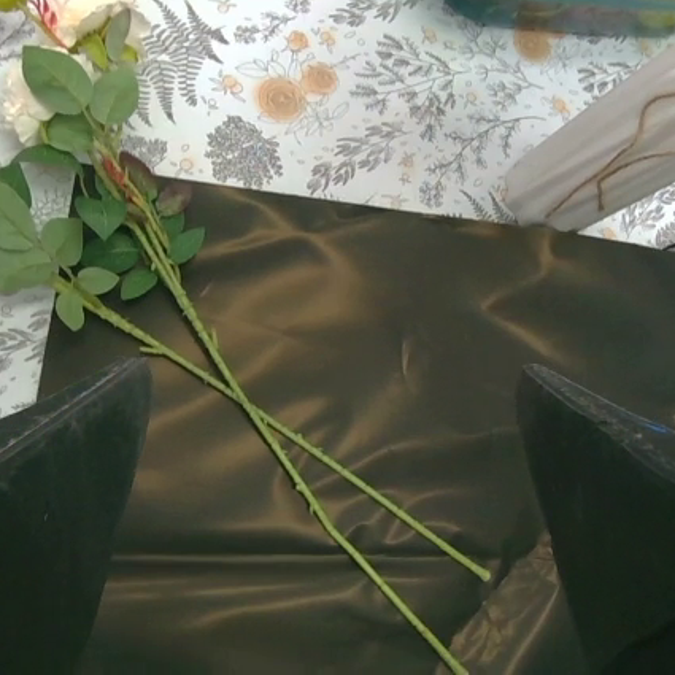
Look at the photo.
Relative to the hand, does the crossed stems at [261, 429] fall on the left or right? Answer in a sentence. Relative to the end effector, the crossed stems at [261, 429] falls on the left.
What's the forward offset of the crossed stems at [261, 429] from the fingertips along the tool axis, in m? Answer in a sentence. The crossed stems at [261, 429] lies ahead of the gripper tips, along the gripper axis, by 0.129 m.
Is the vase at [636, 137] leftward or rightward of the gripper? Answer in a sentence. In this image, the vase at [636, 137] sits on the gripper's right.
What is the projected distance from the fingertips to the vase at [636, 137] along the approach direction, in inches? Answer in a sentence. Looking down the gripper's axis, the fingertips are behind the vase at [636, 137] by 10.0 in.
